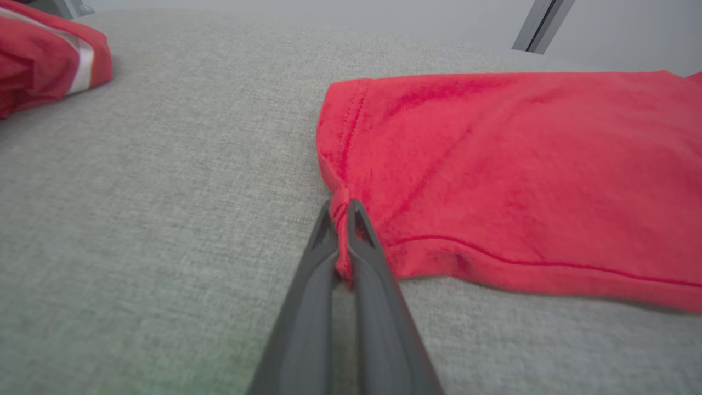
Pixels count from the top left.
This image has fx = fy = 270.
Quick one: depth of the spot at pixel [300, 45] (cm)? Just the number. 21.0
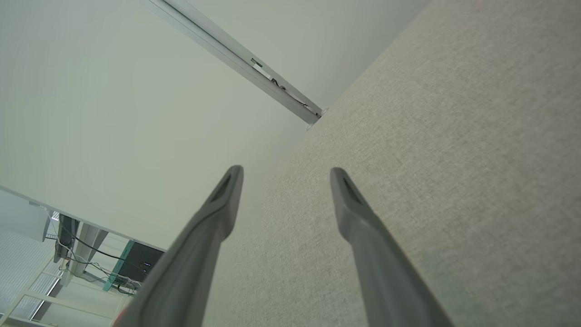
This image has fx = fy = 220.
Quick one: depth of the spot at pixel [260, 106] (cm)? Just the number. 69.1
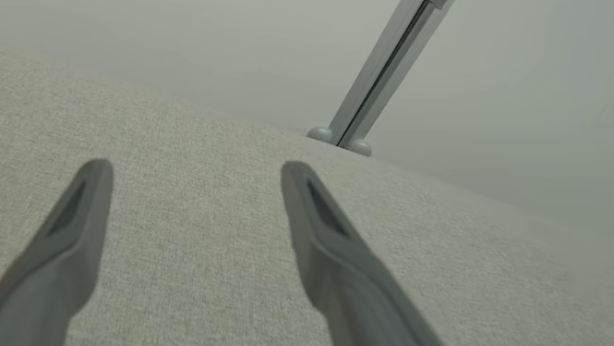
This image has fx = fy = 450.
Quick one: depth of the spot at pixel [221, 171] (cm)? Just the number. 32.1
